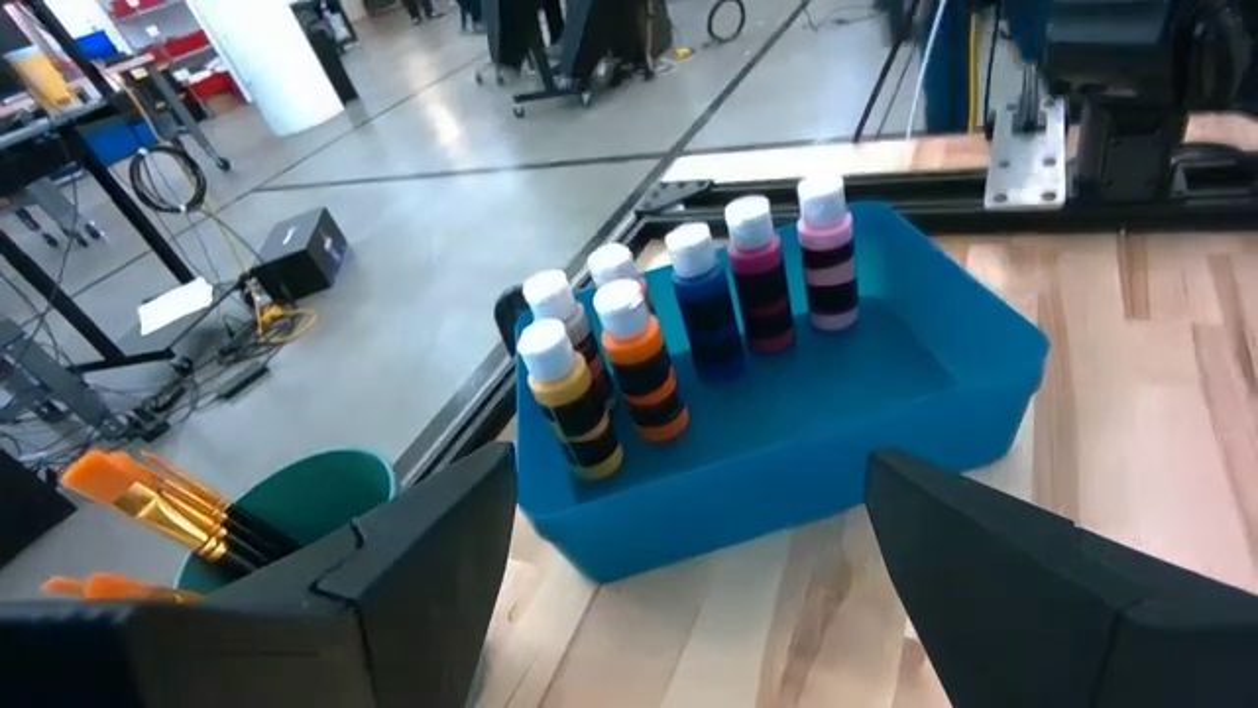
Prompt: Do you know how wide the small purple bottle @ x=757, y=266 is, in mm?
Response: 30

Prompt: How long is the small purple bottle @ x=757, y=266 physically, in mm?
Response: 104

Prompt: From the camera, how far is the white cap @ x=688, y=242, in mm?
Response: 371

